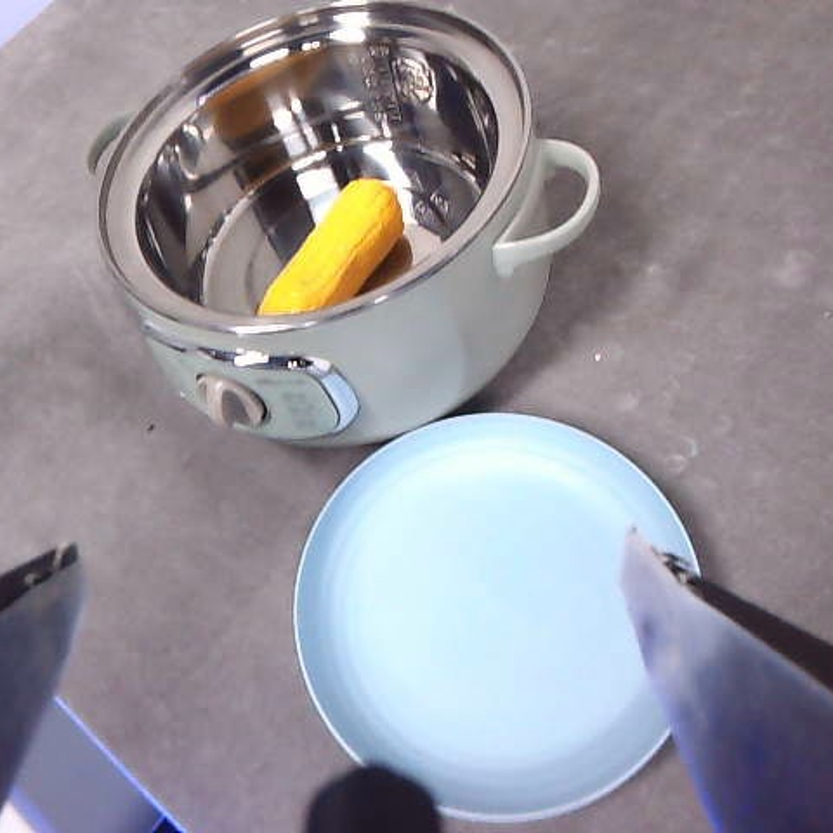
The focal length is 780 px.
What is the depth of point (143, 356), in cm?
55.2
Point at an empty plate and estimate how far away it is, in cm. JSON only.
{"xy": [486, 606], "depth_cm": 40.2}
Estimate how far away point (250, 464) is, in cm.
48.7
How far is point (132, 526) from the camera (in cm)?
48.5
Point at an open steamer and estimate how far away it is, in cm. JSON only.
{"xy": [363, 347], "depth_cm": 37.2}
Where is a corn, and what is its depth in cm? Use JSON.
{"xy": [334, 250], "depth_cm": 44.2}
